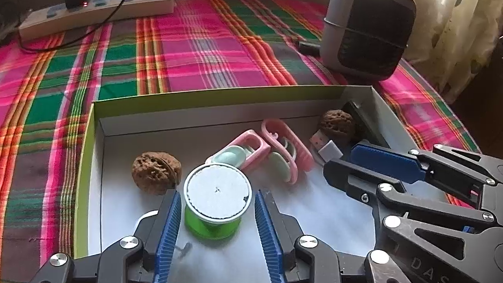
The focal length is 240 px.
Of left or right, which half of the picture contains the power strip? Answer: left
Suppose a haze effect is added that grows stronger toward the top of the picture; which of the power strip or the white lid looks hazier? Answer: the power strip
If detections are sorted by top-left-origin y in ascending order, which comes first, the white lid or the power strip? Answer: the power strip
Relative to the power strip, is the camera's pointing error a rightward one? Answer: yes
Would the white lid take up less of the picture if it were relocated to the power strip's position? Answer: yes
If the white lid and the power strip swapped places, would the white lid look bigger to the camera afterward? Answer: no
